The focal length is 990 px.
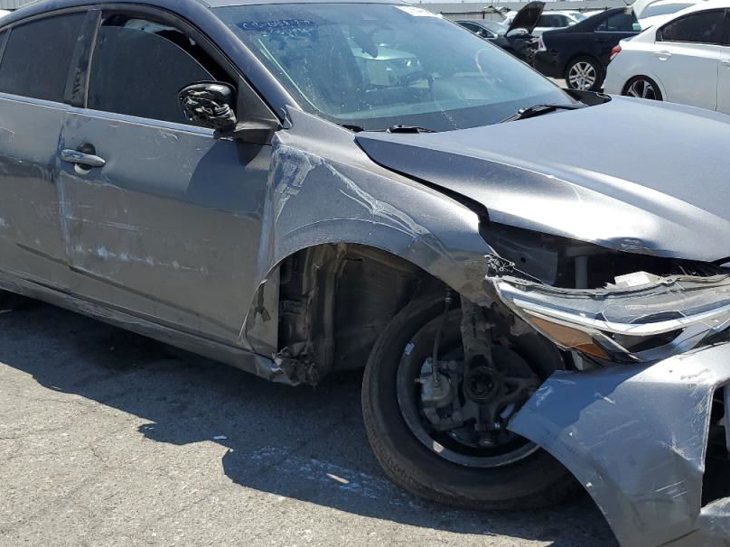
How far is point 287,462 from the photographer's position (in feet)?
11.9

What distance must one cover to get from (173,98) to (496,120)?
131 cm

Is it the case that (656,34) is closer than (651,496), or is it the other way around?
(651,496)

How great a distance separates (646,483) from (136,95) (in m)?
2.67

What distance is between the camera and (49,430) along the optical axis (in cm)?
401

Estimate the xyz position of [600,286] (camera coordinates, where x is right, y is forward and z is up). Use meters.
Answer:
(0.70, 2.96, -0.04)

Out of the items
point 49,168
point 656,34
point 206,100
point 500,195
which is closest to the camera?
point 500,195

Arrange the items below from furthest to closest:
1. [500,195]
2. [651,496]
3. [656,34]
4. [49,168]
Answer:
[656,34]
[49,168]
[500,195]
[651,496]

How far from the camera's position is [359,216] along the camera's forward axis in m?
3.27

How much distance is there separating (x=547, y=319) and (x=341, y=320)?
1.12 meters

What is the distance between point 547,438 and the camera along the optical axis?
2.72 meters

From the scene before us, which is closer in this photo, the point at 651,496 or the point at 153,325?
the point at 651,496

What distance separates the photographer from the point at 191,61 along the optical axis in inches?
157

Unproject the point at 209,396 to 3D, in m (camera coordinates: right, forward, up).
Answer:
(-0.67, 4.26, -0.53)

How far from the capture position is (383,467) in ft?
10.8

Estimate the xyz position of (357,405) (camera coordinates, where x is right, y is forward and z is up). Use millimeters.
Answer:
(-32, 4114, -547)

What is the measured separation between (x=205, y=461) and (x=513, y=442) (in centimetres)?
119

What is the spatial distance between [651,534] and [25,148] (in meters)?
3.28

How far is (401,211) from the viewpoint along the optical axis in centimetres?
318

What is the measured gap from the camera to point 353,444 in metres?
3.76

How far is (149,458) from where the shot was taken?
3707 millimetres

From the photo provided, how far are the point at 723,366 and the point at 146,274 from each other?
233 cm

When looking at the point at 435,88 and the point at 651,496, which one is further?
the point at 435,88
